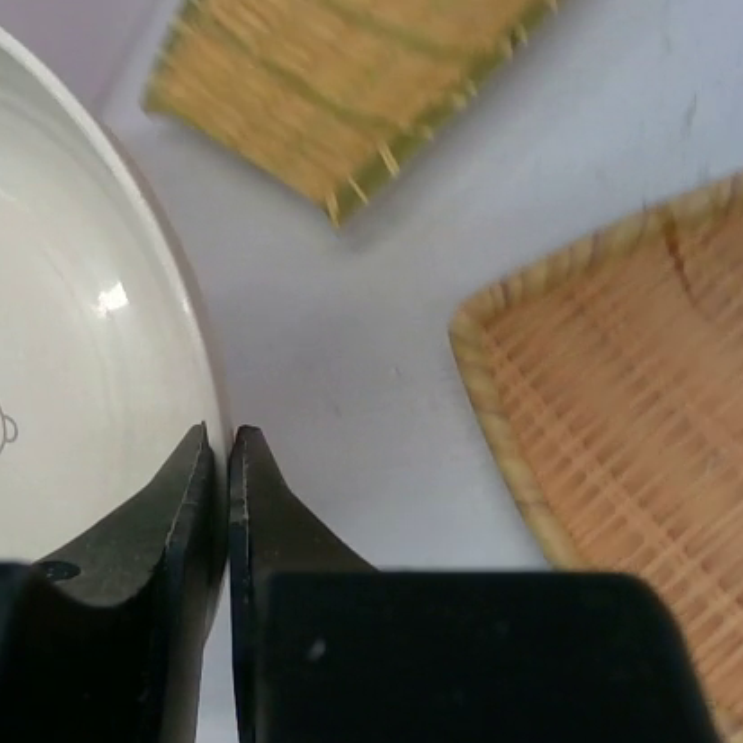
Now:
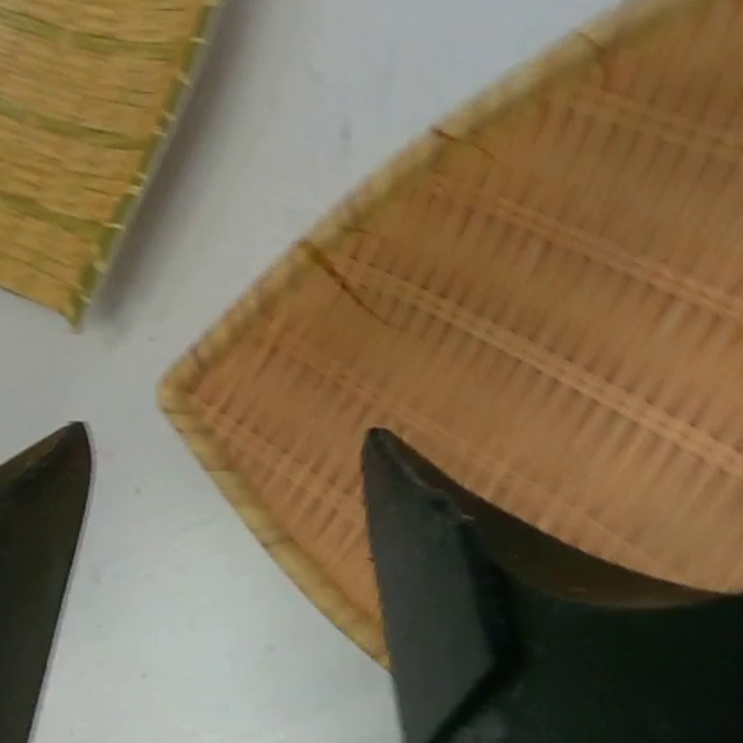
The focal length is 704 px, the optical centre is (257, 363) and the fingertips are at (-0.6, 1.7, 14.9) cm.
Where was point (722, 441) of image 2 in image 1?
out of view
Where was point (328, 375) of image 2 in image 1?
[626, 351]
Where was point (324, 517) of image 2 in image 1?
[586, 492]
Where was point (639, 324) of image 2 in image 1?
out of view
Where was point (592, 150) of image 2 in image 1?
out of view
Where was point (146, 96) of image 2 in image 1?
[469, 9]
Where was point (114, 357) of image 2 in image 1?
[345, 264]
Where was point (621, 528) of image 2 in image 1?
out of view
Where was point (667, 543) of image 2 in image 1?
out of view
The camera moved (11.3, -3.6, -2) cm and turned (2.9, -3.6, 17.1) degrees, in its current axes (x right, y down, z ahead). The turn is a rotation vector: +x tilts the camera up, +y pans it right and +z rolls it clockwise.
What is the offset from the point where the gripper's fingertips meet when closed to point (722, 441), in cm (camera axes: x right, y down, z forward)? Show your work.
Match in image 1: out of view, so can't triangulate
Depth by eye ~ 20.0 cm
Right of the camera ~ 13.4 cm
Down from the camera ~ 2.3 cm
Offset = (right, down, depth) - fingertips = (13.4, 2.3, 20.0) - (-0.6, 1.7, 14.9) = (14.0, 0.6, 5.1) cm
Is that point where the fingertips would close? no
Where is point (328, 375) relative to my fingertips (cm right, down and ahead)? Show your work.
Match in image 1: (626, 351)
Lens distortion: small
Without the rotation = (626, 351) rotated by (-2.9, 3.6, -17.1) degrees = (667, 268)
Disparity in x = 667 - 328 = 339 px
Pixels from centre = 667 - 257 = 410 px
Depth = (focal length * move right - pixels from centre * move ahead) / disparity = (704 * 11.3 - 410 * (-2)) / 339 = (7955.2 - (-820)) / 339 = 8775.2 / 339 = 25.9 cm
Right of the camera = (x - centre x) * depth / focal length = (328 - 257) * 25.9 / 704 = 2.6 cm
Down from the camera = (y - centre y) * depth / focal length = (375 - 363) * 25.9 / 704 = 0.4 cm
Offset = (right, down, depth) - fingertips = (2.6, 0.4, 25.9) - (-0.6, 1.7, 14.9) = (3.2, -1.3, 11.0) cm
Is that point where the fingertips would close? no
